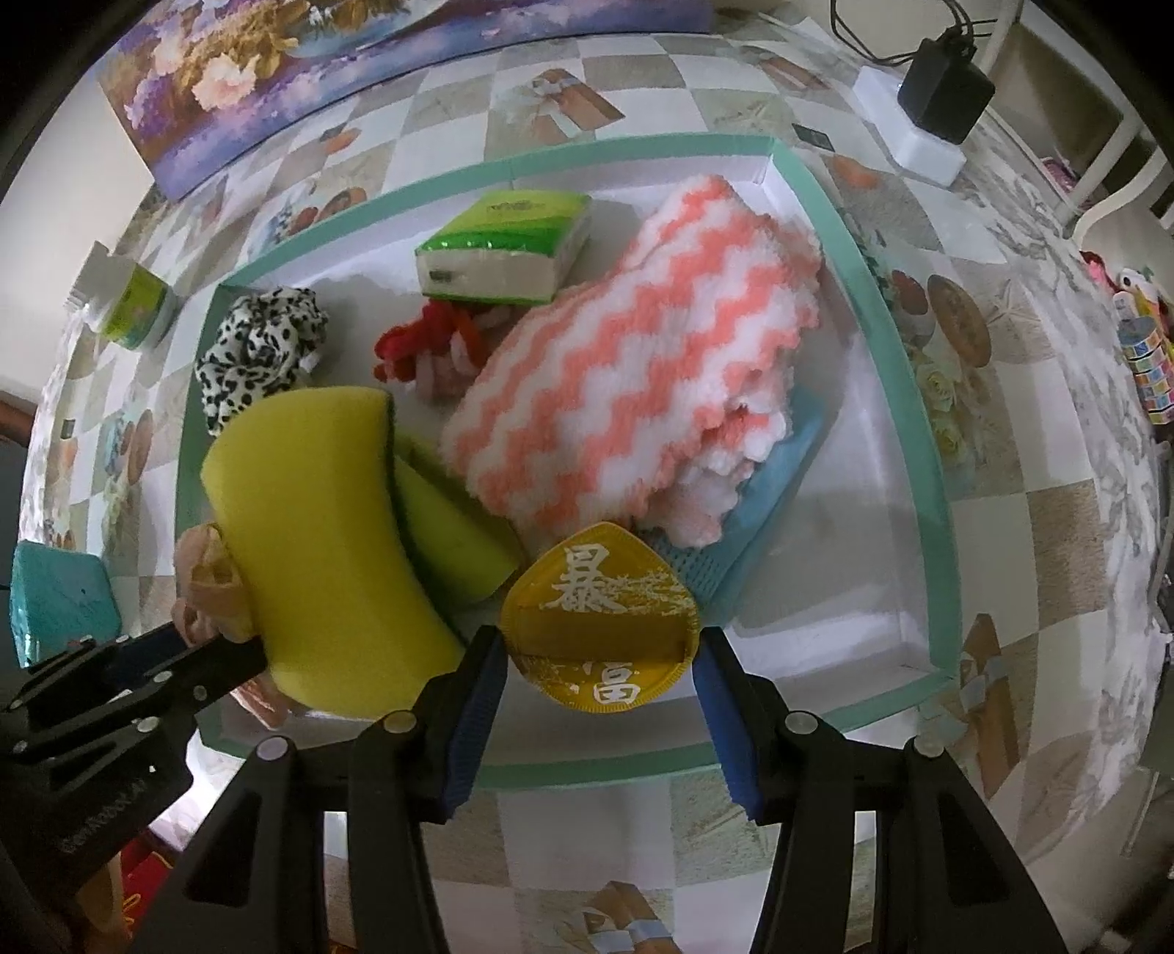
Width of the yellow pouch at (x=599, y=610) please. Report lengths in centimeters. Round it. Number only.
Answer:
5
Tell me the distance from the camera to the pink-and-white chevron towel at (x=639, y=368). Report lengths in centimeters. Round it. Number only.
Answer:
10
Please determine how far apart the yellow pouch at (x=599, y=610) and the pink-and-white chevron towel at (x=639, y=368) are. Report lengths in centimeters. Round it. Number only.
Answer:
6
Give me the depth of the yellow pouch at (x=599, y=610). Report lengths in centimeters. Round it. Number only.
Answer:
11
